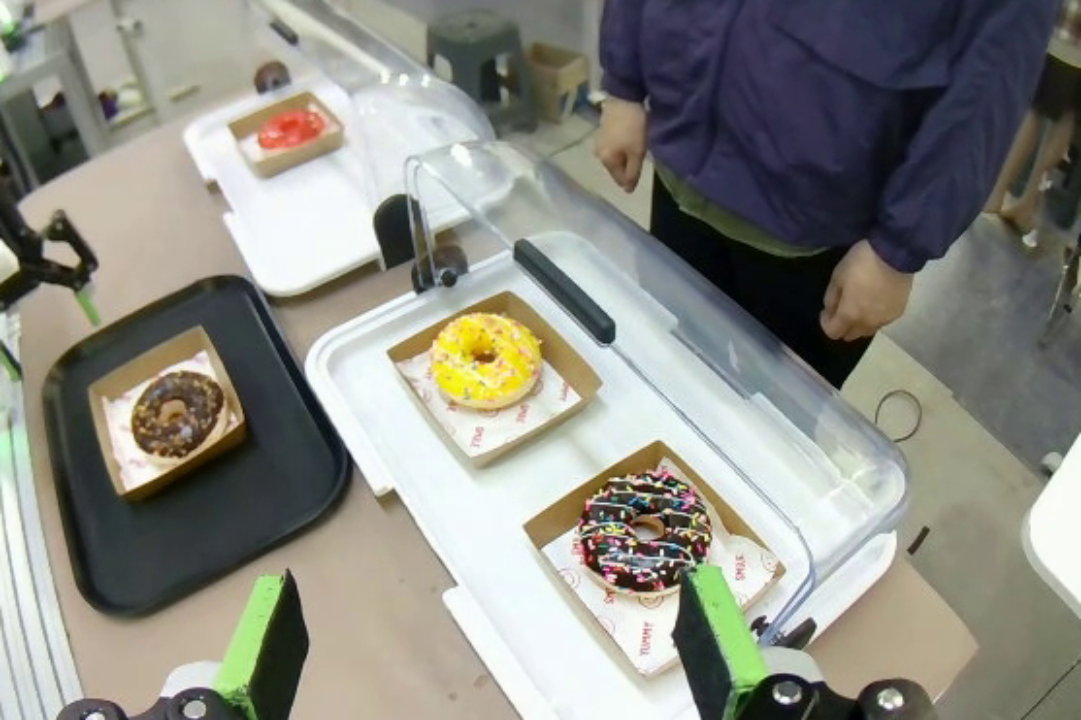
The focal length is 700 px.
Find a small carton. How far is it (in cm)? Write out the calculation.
Location: (484, 435)
Edges: (427, 414), (558, 334)
Size in the image = √((558 - 427)² + (414 - 334)²) = 153 px
True size ≈ 13.1 cm
Depth = focal length × true size / size in the image = 700 × 13.1 / 153 = 59.9 cm
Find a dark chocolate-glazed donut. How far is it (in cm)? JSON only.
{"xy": [177, 408], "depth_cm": 56.4}
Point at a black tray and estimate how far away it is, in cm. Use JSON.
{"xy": [152, 552], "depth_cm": 50.5}
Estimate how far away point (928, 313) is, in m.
1.84
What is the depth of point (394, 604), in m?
0.48
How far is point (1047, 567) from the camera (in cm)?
45.4
